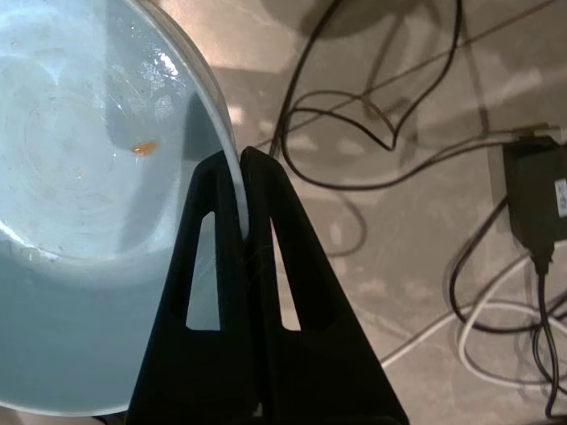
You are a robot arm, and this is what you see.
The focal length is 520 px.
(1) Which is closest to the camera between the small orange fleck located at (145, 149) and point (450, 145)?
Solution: The small orange fleck located at (145, 149), by the look of it.
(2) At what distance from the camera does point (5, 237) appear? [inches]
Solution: 6.8in, roughly.
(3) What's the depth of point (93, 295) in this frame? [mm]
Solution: Maybe 179mm.
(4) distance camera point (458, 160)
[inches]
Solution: Maybe 23.3in.
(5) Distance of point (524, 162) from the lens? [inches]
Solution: That's 22.2in.
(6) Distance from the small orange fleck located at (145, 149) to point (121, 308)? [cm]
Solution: The distance is about 5.7cm.
